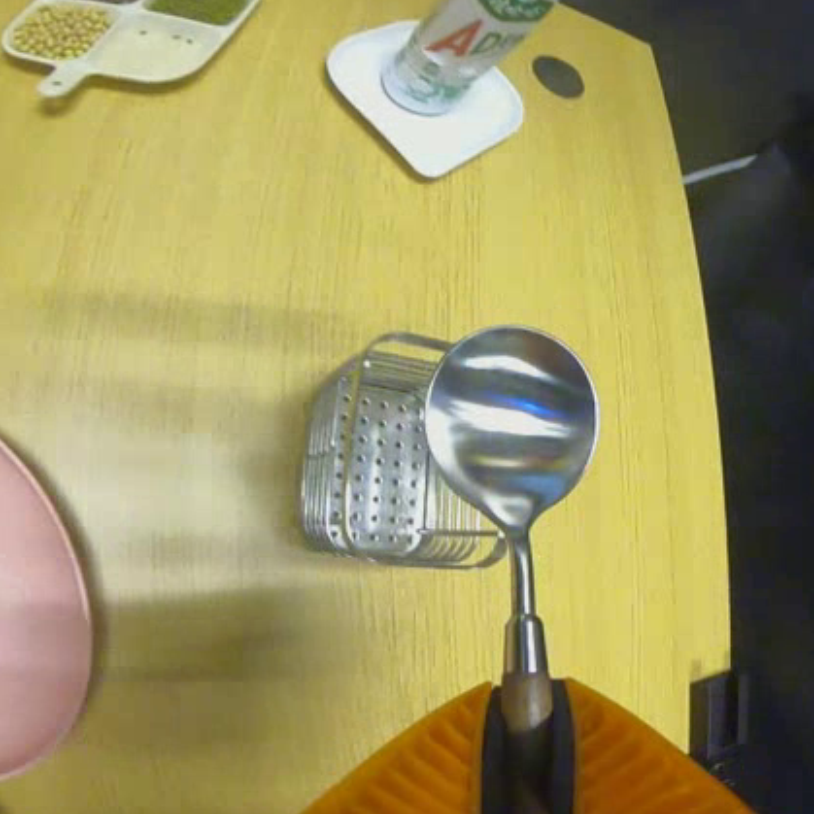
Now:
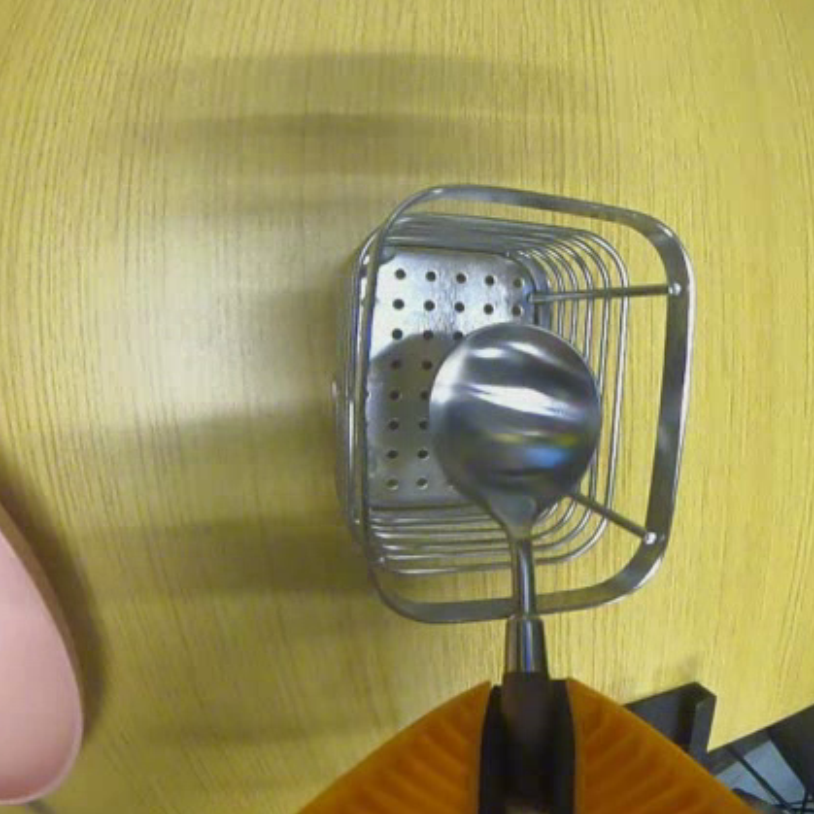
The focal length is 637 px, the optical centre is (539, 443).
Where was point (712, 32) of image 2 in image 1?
[555, 242]
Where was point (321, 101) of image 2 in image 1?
[301, 283]
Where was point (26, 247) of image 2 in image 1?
[95, 345]
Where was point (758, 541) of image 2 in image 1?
[597, 611]
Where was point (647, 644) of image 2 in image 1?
hidden
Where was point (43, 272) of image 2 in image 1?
[107, 365]
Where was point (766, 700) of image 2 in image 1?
hidden
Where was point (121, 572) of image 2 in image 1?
[128, 588]
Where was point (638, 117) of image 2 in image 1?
[499, 307]
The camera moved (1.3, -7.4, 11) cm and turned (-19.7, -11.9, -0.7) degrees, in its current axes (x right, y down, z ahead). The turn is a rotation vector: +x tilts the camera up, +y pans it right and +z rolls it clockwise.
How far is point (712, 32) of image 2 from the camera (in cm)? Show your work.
Same point in image 1: (555, 242)
Lens distortion: too large to triangulate
Depth ≈ 25.4 cm
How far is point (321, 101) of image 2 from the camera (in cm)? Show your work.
Same point in image 1: (301, 283)
Lens distortion: too large to triangulate
Depth ≈ 19.6 cm
